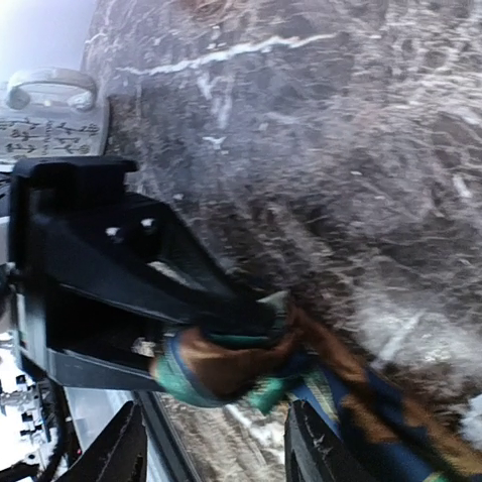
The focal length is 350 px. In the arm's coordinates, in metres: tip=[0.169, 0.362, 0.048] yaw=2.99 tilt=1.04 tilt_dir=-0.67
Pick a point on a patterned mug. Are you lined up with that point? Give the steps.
Patterned mug: at (49, 111)
Spot straight below the gripper: (298, 387)
Error right in the image ≈ -0.251 m
Error up in the image ≈ 0.177 m
Image right, in the arm's axes = (cos(yaw), sin(yaw)) = (cos(2.99), sin(2.99)) = (-0.989, 0.151)
Image up, in the arm's axes = (-sin(yaw), cos(yaw)) = (-0.151, -0.989)
Move = error right * image right + error up * image up = -0.251 * (-0.989, 0.151) + 0.177 * (-0.151, -0.989) = (0.222, -0.213) m
Target = tip + move = (0.169, 0.362) + (0.222, -0.213) = (0.391, 0.149) m
Distance to move = sqrt(0.222^2 + (-0.213)^2) = 0.308 m
Lined up (within 0.02 m)? 0.308 >= 0.02, so no
